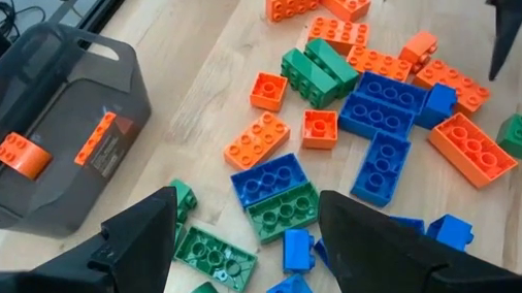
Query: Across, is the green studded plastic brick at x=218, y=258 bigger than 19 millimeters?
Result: Yes
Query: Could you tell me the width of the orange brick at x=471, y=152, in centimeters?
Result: Maybe 3.9 centimeters.
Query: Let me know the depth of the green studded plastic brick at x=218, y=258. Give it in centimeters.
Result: That's 29.6 centimeters.
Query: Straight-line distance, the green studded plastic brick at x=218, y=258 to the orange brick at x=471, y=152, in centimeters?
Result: Around 24.8 centimeters.
